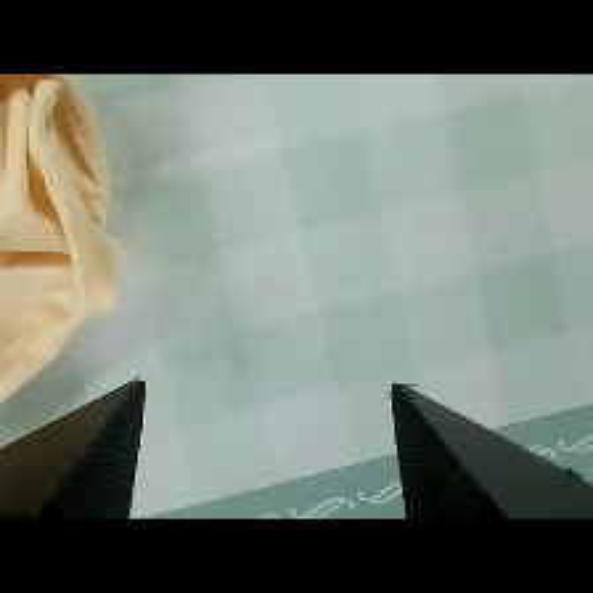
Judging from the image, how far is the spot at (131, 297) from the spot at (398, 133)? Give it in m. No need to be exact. 0.15 meters.
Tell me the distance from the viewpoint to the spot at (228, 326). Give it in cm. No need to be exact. 30 centimeters.
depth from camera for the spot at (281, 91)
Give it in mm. 289 millimeters.
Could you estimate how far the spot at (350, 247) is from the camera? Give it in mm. 299 millimeters.
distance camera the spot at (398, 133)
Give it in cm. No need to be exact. 29 centimeters.
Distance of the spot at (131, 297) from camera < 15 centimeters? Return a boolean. False
